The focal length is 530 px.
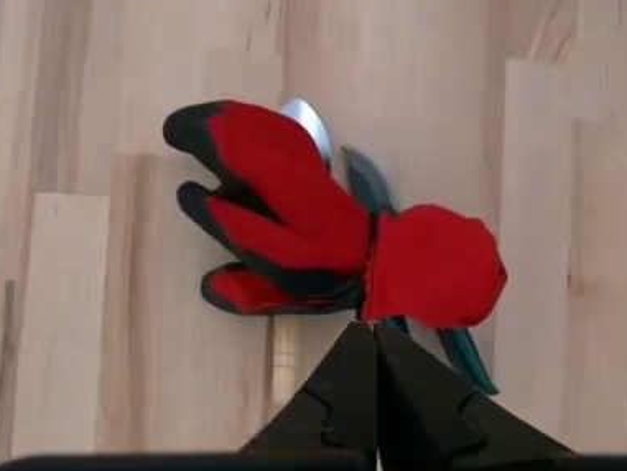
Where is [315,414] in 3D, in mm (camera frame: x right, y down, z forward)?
(0, 23, 67)

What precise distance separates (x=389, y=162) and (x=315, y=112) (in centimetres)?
5.3

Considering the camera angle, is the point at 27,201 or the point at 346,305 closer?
the point at 346,305

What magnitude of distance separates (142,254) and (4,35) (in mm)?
148

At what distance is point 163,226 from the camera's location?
309mm

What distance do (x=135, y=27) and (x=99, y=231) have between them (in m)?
0.12

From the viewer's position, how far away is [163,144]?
0.31 meters

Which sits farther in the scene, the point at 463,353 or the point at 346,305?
the point at 463,353

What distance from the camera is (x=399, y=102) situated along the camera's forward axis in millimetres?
327

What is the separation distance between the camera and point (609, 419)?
321mm

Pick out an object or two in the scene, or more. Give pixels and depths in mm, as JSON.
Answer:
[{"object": "red-and-black gloves", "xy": [321, 221], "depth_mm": 244}]

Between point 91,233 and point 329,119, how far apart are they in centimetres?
15.3

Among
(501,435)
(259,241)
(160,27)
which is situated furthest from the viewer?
(160,27)

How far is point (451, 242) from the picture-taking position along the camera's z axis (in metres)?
0.25

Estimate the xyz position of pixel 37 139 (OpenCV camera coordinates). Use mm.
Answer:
(-157, -54, 307)

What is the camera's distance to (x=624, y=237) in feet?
1.09

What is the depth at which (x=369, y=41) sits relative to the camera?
329 mm

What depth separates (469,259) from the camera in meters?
0.25
